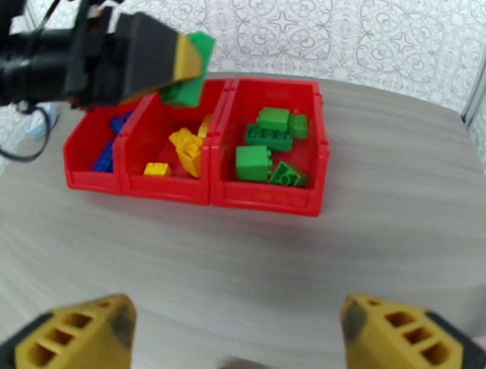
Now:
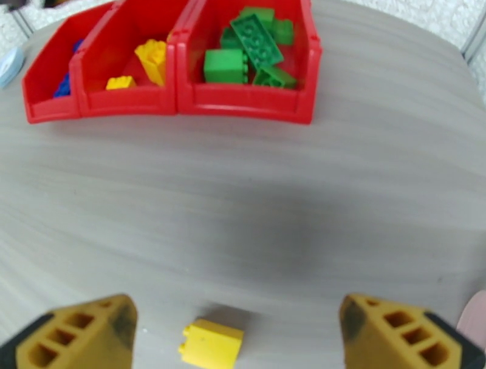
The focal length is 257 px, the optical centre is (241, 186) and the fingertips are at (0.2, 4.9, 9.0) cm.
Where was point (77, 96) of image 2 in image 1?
[120, 176]
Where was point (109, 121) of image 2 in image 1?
[146, 200]
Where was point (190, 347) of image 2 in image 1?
out of view
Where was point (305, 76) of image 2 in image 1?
[315, 177]
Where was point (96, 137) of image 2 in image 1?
[134, 214]
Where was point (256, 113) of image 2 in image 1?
[274, 208]
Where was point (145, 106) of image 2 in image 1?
[182, 195]
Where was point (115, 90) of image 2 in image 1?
[154, 177]
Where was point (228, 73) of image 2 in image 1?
[254, 169]
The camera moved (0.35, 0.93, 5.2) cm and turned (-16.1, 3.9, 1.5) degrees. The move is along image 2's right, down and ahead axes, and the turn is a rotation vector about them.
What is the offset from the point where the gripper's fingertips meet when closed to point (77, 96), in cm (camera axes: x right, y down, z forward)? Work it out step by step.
Match in image 1: (120, 176)
Lens distortion: too large to triangulate
Depth ≈ 21.6 cm
Right of the camera ≈ -17.7 cm
Down from the camera ≈ -9.7 cm
Offset = (right, down, depth) - fingertips = (-17.7, -9.7, 21.6) - (0.2, 4.9, 9.0) = (-17.9, -14.6, 12.6) cm
Is that point where the fingertips would close? no
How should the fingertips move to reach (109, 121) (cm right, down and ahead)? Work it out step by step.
Match in image 1: (146, 200)
Lens distortion: too large to triangulate
Depth ≈ 26.0 cm
Right of the camera ≈ -15.4 cm
Down from the camera ≈ -7.6 cm
Offset = (right, down, depth) - fingertips = (-15.4, -7.6, 26.0) - (0.2, 4.9, 9.0) = (-15.6, -12.5, 17.0) cm
Is that point where the fingertips would close? no
